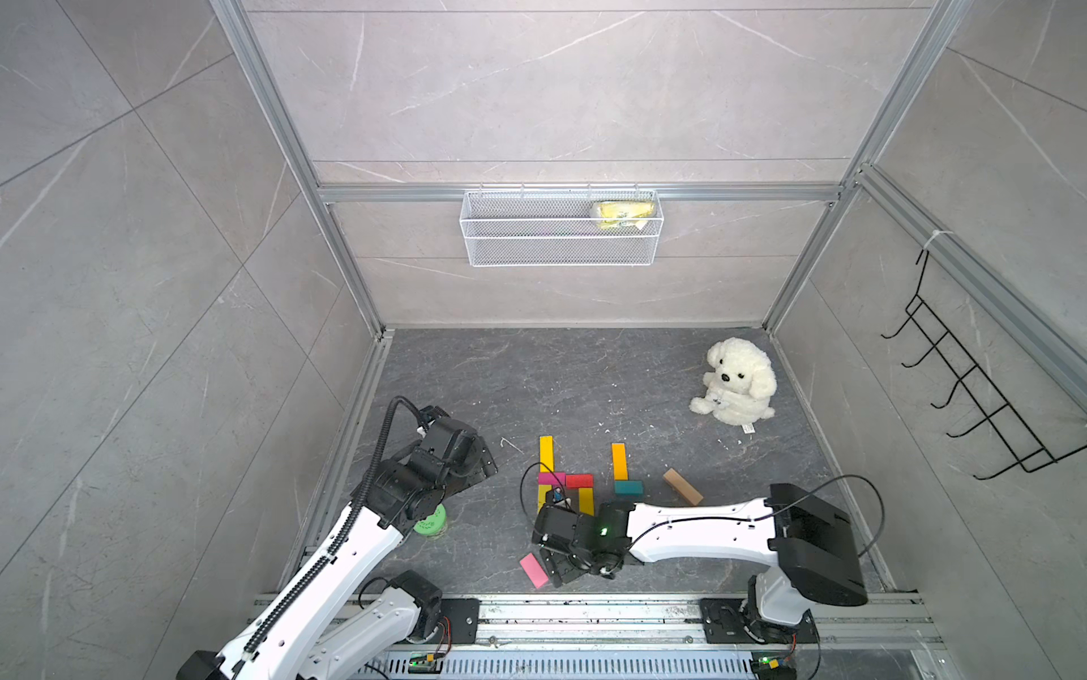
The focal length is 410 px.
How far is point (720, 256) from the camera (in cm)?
109.1
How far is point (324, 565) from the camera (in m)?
0.437
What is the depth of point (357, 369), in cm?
119.1
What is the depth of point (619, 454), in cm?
95.7
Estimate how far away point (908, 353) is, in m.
0.809
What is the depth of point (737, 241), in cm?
105.5
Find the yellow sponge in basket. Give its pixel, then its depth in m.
(608, 213), 0.872 m
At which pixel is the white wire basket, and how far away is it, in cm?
(590, 227), 91.3 cm
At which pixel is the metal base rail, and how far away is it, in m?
(510, 637), 0.743 m
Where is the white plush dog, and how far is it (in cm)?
(740, 387), 91.0 cm
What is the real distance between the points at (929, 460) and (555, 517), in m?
0.713
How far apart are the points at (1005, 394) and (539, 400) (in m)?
0.852
